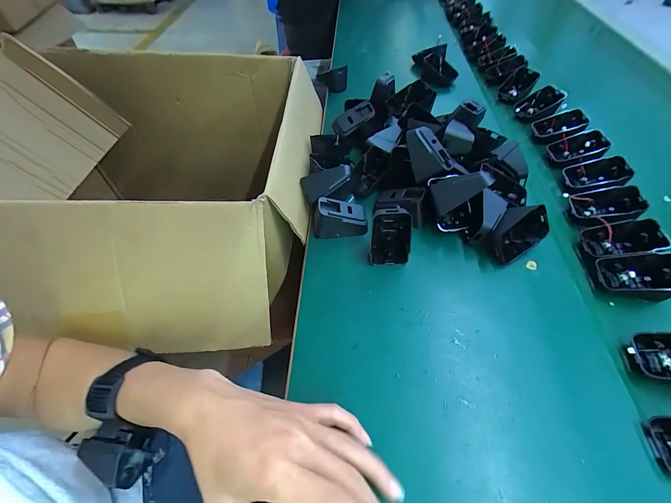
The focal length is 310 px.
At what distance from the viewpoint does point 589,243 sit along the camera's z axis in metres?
0.360

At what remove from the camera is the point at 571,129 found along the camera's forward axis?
1.470 ft

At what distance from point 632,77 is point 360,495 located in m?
1.630

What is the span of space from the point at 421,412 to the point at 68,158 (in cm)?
69.3

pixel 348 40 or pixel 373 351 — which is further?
pixel 348 40

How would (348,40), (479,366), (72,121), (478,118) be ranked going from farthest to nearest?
(348,40) → (72,121) → (478,118) → (479,366)

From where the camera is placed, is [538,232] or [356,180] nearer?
[538,232]

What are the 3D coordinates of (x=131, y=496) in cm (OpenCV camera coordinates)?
(-20.2, 24.3, 30.6)

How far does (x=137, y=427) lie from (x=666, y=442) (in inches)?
17.27

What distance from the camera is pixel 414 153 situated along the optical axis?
0.377 meters

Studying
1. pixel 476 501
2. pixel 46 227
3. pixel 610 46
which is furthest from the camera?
pixel 610 46

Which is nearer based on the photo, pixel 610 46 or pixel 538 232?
pixel 538 232

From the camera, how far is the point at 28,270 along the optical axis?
1.089ft

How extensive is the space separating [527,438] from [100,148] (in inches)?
30.71

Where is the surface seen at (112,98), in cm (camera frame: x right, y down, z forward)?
(-44.8, -30.9, 62.2)

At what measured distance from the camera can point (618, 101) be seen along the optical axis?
120.0cm

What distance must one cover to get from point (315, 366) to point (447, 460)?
132mm

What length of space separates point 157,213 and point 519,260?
0.396 m

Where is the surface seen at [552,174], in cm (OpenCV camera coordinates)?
(32.3, -11.4, 45.9)

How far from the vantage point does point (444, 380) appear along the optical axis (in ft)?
0.913

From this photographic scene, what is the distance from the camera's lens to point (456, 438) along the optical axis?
0.831 feet

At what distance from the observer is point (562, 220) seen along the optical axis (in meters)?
0.401

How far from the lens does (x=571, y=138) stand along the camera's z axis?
449 mm
